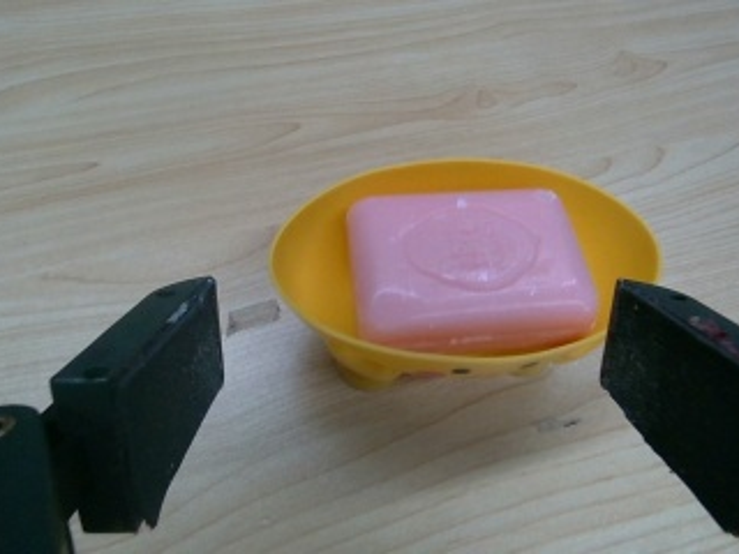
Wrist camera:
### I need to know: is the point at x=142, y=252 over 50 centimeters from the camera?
no

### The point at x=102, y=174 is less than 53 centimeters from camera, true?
yes

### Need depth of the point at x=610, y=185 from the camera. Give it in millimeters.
256 millimeters

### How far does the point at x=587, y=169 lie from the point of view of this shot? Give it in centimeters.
26.0 centimeters

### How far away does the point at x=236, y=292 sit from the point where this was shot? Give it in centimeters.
20.9 centimeters

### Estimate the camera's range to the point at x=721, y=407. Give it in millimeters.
70 millimeters

